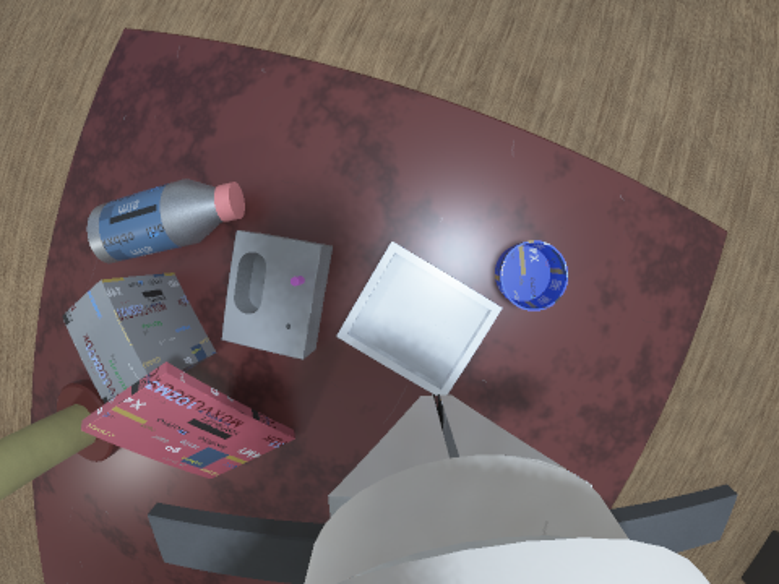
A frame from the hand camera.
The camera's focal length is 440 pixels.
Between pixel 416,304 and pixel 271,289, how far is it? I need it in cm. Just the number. 11.2
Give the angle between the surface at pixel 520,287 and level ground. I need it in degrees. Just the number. 0
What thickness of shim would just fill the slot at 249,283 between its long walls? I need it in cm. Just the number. 2.4
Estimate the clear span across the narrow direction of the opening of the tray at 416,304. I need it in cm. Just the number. 7.3
